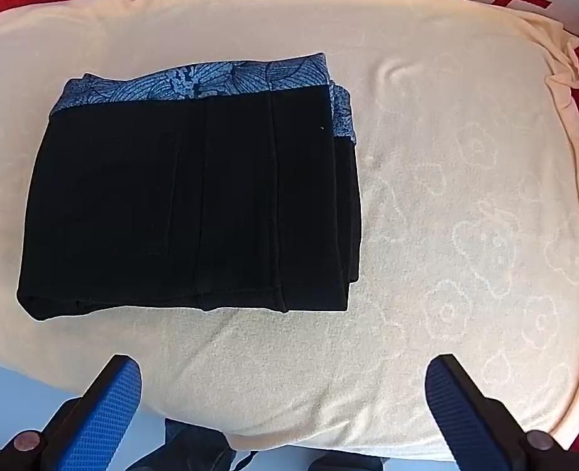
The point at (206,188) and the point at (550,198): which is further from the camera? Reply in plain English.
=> Given the point at (206,188) and the point at (550,198), the farther one from the lens is the point at (550,198).
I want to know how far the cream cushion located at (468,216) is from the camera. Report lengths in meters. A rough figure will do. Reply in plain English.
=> The camera is separated from the cream cushion located at (468,216) by 0.33 m.
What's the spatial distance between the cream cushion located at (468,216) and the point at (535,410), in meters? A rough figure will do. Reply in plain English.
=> As the crow flies, the cream cushion located at (468,216) to the point at (535,410) is 0.20 m.
